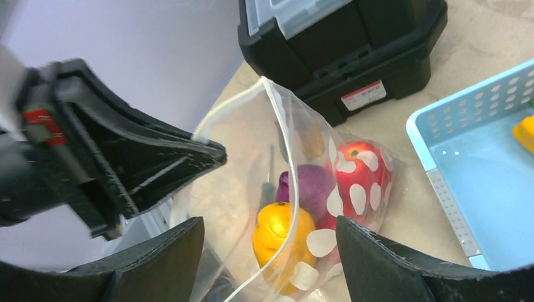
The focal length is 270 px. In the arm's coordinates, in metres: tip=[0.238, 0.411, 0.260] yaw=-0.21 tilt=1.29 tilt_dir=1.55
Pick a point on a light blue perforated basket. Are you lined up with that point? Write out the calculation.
Light blue perforated basket: pixel (477, 162)
Going straight down, the gripper lands at: (381, 263)
Offset right in the image ≈ 0.128 m
Offset up in the image ≈ 0.098 m
Image right, in the arm's axes = (cos(yaw), sin(yaw)) = (cos(-0.21), sin(-0.21)) = (0.978, -0.208)
Image up, in the arm's axes = (-sin(yaw), cos(yaw)) = (0.208, 0.978)
Move = offset right × image right + offset up × image up = 0.128 × (0.978, -0.208) + 0.098 × (0.208, 0.978) = (0.146, 0.069) m
Goal = tip + move = (0.238, 0.411) + (0.146, 0.069) = (0.384, 0.480) m
Length of the move = √(0.146² + 0.069²) = 0.161 m
Lined up (within 0.02 m)? 0.161 ≥ 0.02, so no
